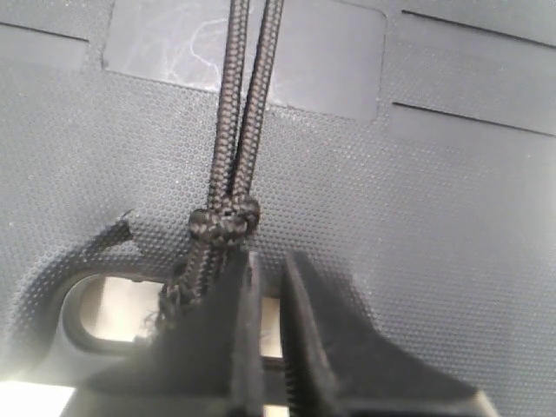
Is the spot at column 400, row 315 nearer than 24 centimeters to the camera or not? Yes.
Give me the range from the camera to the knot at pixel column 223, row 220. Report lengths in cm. About 12.6 centimeters.
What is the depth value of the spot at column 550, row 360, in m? About 0.141 meters.
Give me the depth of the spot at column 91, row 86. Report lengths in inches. About 5.3 inches.
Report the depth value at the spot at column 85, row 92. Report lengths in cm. About 13.5 centimeters.
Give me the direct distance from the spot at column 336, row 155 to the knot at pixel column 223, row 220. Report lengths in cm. About 4.5 centimeters.
